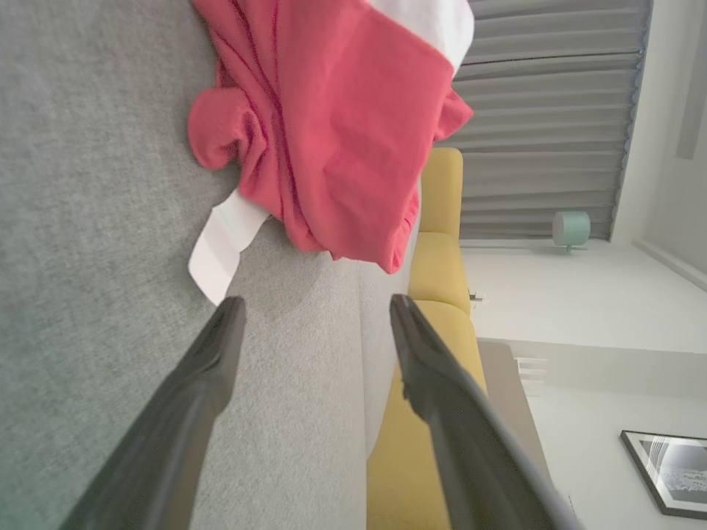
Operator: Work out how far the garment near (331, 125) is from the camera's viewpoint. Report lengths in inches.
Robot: 5.7
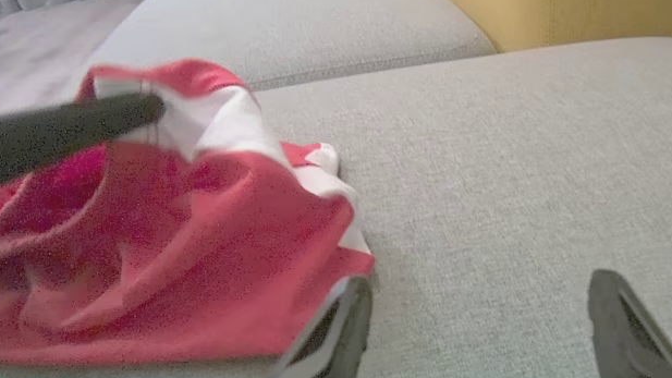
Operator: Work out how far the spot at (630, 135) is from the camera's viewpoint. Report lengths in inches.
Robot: 12.1
